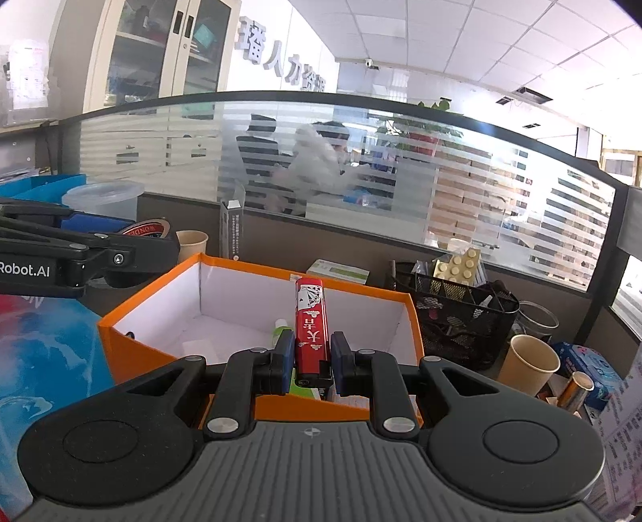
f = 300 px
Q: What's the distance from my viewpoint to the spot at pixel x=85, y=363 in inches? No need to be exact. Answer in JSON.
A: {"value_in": 11}
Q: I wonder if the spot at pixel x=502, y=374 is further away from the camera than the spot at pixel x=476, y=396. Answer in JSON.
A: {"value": true}
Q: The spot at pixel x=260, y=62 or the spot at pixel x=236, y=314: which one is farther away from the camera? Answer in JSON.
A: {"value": "spot at pixel x=260, y=62"}
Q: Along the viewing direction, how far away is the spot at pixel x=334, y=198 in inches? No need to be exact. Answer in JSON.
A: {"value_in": 19}
